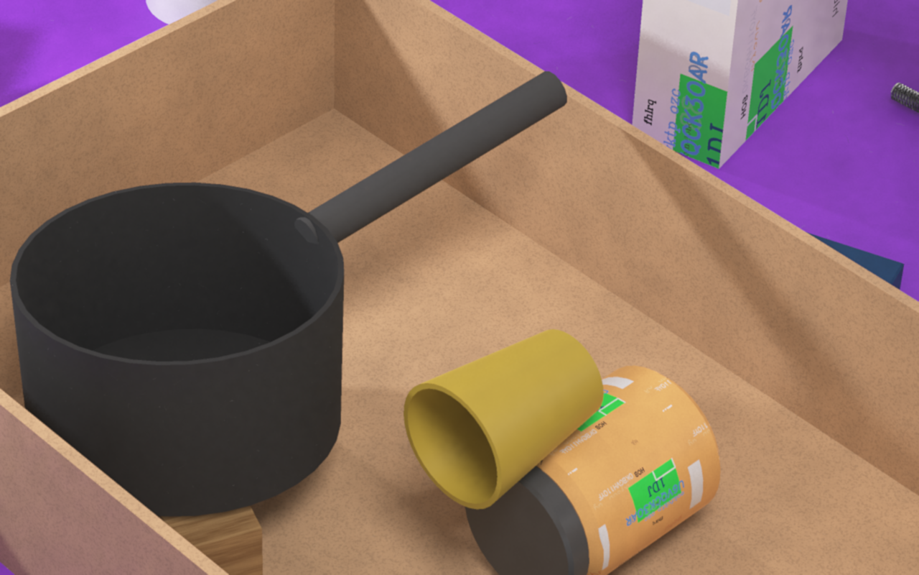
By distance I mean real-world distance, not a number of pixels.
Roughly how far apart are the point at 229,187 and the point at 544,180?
223 millimetres

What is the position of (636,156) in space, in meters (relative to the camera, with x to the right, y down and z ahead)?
(0.099, -0.073, 1.622)

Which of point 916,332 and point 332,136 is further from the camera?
point 332,136

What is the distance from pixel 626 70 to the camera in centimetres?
186.9

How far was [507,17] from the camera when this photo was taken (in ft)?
6.268

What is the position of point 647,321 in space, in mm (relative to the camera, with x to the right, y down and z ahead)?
(108, 20, 1675)

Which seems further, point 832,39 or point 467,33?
point 832,39

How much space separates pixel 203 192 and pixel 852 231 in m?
0.420

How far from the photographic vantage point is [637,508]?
1.472 metres

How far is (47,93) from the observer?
5.344ft

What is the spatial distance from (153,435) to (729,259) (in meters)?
0.352

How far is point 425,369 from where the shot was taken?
64.48 inches

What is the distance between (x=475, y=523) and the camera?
4.927 feet

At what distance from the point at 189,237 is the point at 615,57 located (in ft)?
1.355

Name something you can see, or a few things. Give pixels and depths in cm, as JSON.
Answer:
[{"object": "cup", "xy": [510, 411], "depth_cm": 141.0}]

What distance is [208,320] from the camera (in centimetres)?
159.9

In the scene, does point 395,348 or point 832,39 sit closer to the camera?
point 395,348

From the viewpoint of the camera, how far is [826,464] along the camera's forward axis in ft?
5.211
